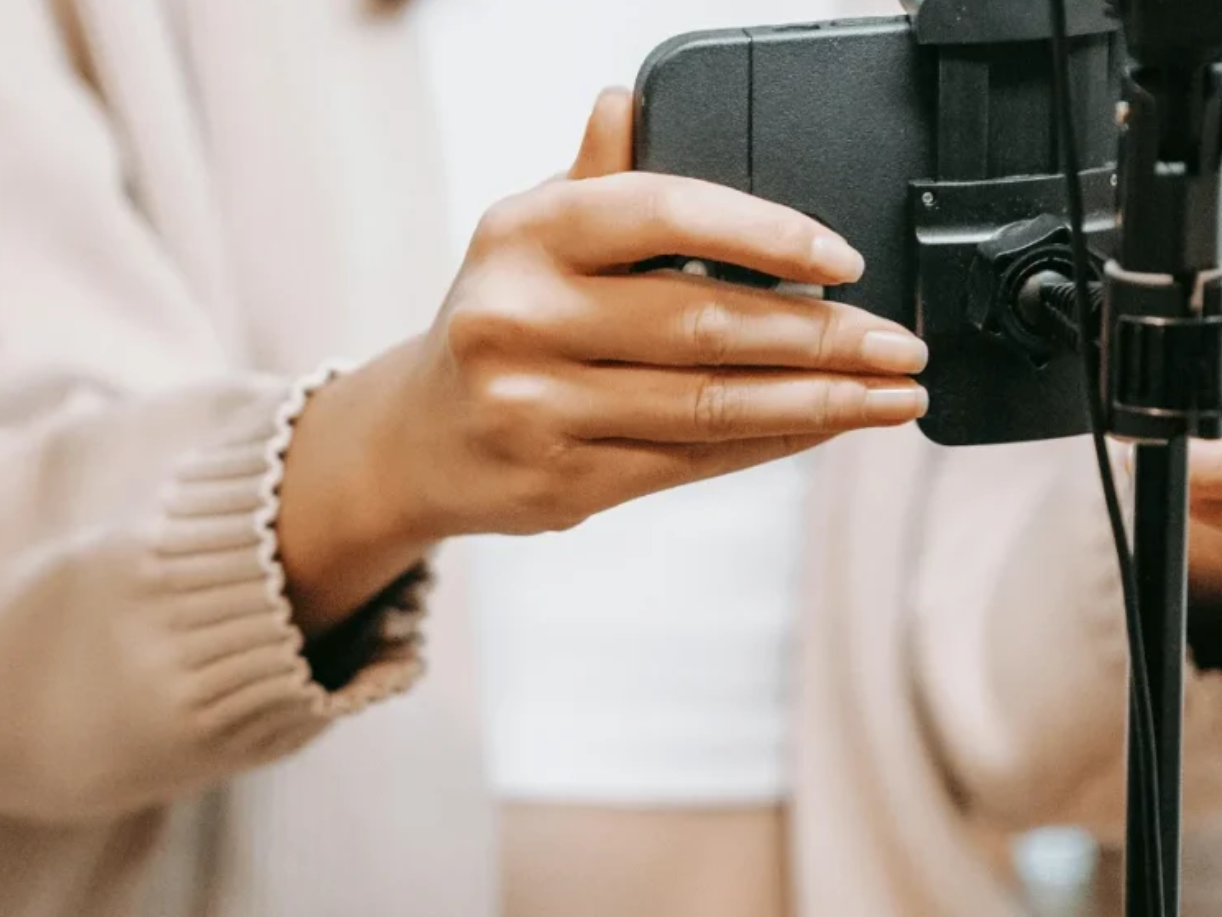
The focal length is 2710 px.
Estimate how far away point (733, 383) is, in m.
0.681
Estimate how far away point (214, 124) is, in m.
1.003
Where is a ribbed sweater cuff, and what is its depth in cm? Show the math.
Pixel: (255, 608)
Opposite edges: (217, 449), (304, 743)
Size in the image = sqrt((304 - 217)^2 + (743 - 449)^2) = 307 px
Actual size: about 9.5 cm
Distance from the camera = focal length * actual size / size in the image = 2710 * 9.5 / 307 = 83.9 cm
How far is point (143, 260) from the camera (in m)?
0.958
